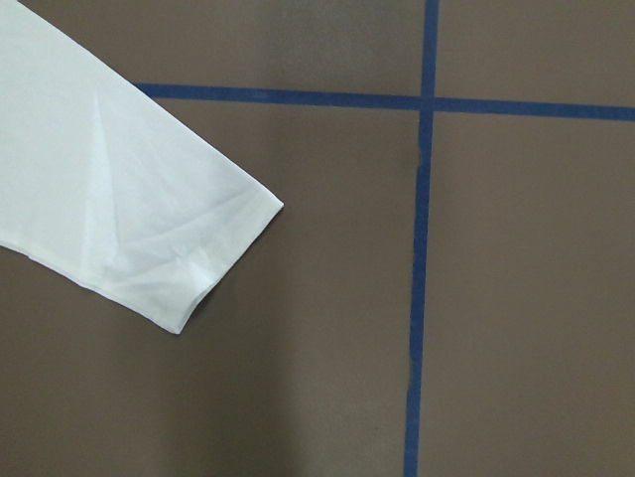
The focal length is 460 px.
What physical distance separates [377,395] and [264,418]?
83 mm

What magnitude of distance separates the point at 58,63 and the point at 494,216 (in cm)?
33.6

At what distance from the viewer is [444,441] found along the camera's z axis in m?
0.330

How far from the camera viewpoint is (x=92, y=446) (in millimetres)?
330

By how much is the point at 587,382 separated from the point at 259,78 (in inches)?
12.77

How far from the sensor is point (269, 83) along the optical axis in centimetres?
33.4

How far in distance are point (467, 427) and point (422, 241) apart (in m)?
0.138

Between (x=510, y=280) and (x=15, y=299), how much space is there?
1.176ft

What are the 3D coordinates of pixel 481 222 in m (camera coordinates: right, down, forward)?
(0.118, -0.011, 0.332)

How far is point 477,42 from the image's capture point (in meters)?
0.334

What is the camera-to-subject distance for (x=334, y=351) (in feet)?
1.088

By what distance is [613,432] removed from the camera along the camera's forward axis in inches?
13.04

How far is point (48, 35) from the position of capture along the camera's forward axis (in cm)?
33.3

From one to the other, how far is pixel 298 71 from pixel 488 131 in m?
0.145

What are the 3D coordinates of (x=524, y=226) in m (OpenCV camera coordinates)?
(0.149, -0.008, 0.332)

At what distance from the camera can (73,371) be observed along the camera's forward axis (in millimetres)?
331

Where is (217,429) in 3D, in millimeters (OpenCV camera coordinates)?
(-73, 139, 331)

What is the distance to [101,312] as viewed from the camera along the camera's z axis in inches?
13.10
